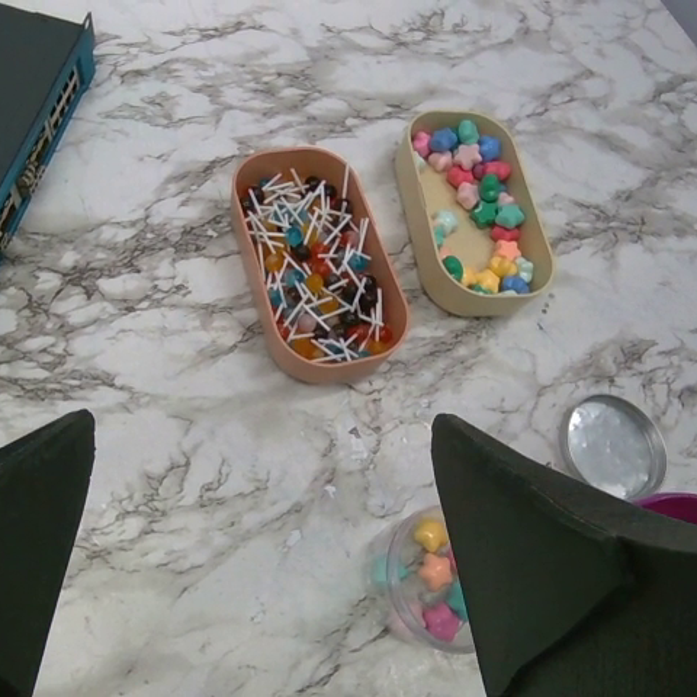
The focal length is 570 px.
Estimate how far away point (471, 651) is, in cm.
36.5
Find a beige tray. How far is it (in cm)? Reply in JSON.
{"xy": [452, 301], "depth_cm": 44.7}
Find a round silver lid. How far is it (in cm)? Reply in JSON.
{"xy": [613, 449], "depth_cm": 44.6}
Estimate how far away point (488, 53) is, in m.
0.61
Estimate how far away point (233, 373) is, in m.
0.42
